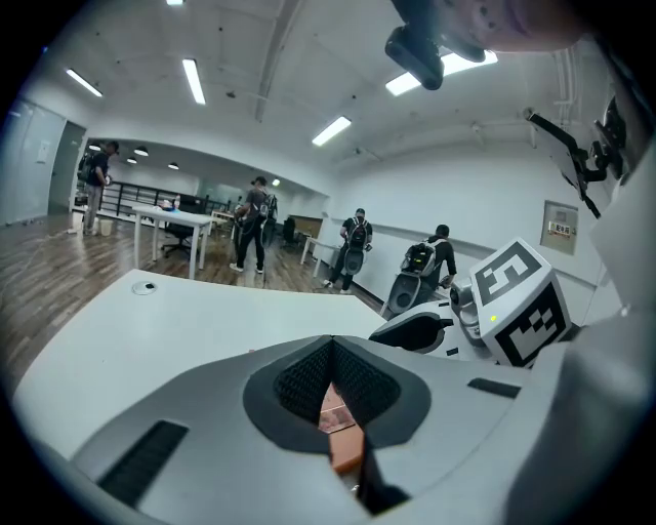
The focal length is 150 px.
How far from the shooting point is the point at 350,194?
13.069 ft

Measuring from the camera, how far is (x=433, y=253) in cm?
138.5

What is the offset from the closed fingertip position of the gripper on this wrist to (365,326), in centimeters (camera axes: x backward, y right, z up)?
(-33.2, 9.8, -14.6)

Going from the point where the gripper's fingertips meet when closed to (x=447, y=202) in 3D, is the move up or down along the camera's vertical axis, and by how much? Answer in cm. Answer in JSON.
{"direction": "up", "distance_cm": 92.9}

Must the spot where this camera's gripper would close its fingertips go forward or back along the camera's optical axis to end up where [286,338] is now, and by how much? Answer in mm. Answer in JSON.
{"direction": "forward", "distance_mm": 187}

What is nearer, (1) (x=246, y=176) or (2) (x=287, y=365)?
(2) (x=287, y=365)

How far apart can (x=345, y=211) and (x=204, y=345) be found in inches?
163.74

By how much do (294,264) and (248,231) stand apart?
164.0 centimetres

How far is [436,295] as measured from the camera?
1564mm

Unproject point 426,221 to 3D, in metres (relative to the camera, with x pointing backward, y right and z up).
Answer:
(-2.219, 1.547, 0.619)

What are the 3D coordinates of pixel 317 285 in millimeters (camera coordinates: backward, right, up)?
(-2833, -240, -462)

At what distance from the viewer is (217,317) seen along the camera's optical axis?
0.28m

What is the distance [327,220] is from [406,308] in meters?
3.66

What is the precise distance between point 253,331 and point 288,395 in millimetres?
275

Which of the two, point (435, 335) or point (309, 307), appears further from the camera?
point (309, 307)

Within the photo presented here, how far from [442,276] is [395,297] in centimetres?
95.7

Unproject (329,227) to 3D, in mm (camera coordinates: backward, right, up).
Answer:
(-4648, -21, 1018)

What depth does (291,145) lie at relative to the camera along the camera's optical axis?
11.450 feet

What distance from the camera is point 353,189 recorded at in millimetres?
3905

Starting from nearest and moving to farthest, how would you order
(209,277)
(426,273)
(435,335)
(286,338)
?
(435,335) → (286,338) → (426,273) → (209,277)

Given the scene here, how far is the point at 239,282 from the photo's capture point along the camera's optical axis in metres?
1.95

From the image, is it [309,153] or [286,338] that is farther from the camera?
[309,153]

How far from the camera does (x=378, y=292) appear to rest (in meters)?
2.88

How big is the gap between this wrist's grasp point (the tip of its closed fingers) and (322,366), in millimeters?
29

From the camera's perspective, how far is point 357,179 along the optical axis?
12.511 feet

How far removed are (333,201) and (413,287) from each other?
150.09 inches

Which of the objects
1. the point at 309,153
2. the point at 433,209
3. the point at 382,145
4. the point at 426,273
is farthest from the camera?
the point at 309,153
